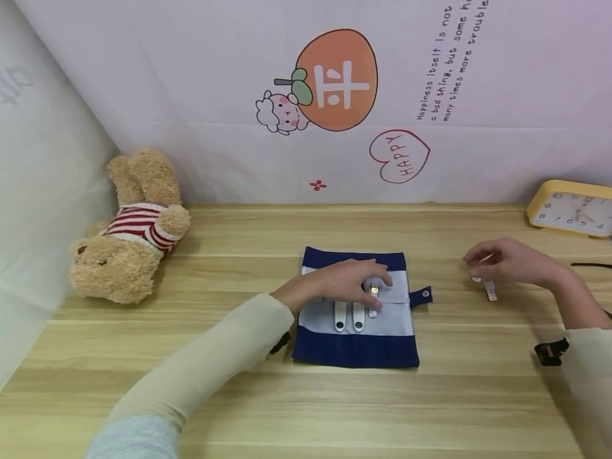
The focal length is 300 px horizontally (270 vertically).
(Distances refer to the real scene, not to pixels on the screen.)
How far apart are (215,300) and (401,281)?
320mm

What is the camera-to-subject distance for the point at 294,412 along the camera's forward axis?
15.48 inches

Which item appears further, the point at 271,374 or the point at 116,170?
the point at 116,170

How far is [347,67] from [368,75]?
0.035 meters

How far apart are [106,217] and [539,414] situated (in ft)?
2.568

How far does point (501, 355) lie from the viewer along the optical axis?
0.424m

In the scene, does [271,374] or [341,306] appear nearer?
[271,374]

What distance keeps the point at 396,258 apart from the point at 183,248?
41.1 centimetres

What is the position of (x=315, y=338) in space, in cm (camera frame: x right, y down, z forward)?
(1.5, 18.1, 45.4)

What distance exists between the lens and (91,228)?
0.594 metres

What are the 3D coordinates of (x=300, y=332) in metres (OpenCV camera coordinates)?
(-0.007, 0.174, 0.461)

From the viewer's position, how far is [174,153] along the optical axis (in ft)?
1.951

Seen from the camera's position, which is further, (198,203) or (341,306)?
(198,203)

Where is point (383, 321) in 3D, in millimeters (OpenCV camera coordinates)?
(122, 160, 467)

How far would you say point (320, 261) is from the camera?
560 mm

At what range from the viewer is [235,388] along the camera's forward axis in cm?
42.7

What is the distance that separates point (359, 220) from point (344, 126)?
21.0 centimetres

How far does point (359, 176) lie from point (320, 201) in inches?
4.24

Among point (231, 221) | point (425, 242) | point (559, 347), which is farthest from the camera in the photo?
point (231, 221)

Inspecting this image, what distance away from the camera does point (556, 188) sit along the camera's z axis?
1.750ft

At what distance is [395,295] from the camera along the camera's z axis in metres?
0.499

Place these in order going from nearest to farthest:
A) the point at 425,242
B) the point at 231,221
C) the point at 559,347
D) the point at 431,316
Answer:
the point at 559,347 → the point at 431,316 → the point at 425,242 → the point at 231,221

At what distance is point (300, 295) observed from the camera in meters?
0.396
